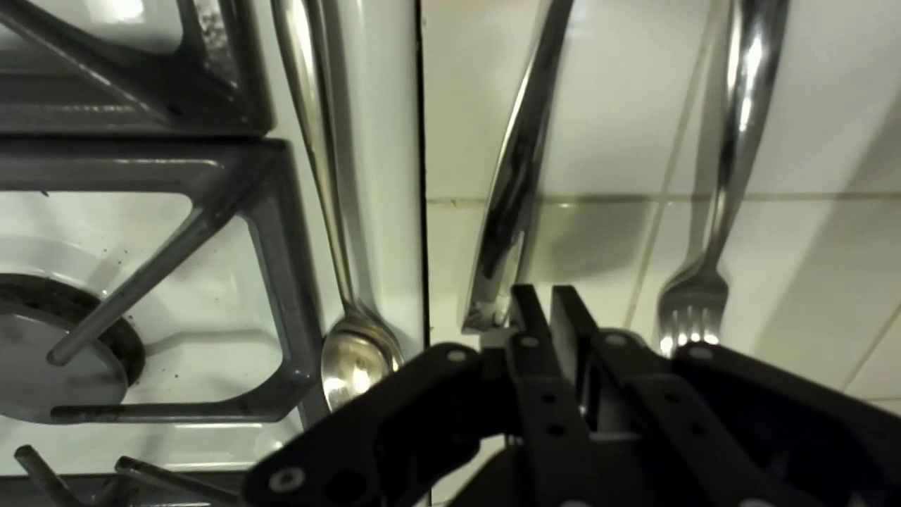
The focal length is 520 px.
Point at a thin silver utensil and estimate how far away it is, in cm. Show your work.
Pixel: (505, 222)
Edge pixels: (497, 162), (539, 170)
Apparent size = √((539 − 497)² + (170 − 162)²) = 43 px
Physical size ≈ 1.4 cm
Distance from the camera = focal length × physical size ÷ apparent size = 520 × 1.4 ÷ 43 = 16.9 cm
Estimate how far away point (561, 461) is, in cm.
7.9
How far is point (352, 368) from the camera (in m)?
0.210
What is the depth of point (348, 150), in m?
0.165
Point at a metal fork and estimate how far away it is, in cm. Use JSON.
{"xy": [695, 291], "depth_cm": 19.6}
